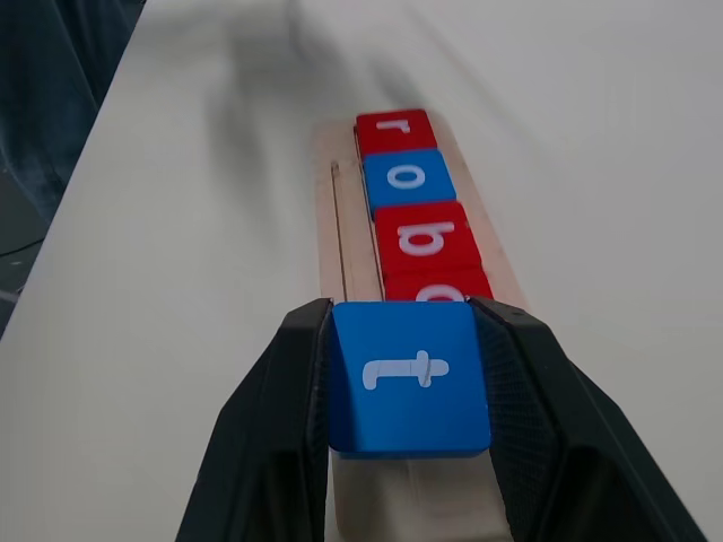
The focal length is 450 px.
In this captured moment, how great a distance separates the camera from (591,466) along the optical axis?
6.1 cm

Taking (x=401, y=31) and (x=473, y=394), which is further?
(x=401, y=31)

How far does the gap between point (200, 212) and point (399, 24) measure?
198 mm

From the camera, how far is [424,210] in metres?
0.143

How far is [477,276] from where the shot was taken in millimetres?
127

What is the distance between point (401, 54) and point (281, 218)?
15.1 cm

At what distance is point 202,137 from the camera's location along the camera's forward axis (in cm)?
22.3

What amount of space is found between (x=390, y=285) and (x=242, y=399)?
6.7 centimetres

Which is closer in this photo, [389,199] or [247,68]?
[389,199]

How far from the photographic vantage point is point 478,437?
0.082m

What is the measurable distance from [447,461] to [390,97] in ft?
0.630

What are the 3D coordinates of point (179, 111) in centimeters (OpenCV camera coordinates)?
(-9.6, -8.7, 24.2)

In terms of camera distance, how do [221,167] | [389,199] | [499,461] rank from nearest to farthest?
[499,461], [389,199], [221,167]

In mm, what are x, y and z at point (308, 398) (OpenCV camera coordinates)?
(-7, 18, 65)

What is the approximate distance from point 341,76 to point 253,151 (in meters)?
0.081

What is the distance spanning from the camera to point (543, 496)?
0.213 feet

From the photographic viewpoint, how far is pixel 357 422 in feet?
0.271

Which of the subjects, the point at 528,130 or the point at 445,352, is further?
the point at 528,130

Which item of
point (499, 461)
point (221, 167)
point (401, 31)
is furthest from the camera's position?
point (401, 31)

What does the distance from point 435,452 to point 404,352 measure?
0.019m

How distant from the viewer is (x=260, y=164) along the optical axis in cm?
20.3

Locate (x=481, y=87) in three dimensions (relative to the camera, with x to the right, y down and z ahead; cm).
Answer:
(6.7, -9.8, 23.7)

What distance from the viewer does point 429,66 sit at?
0.256 meters
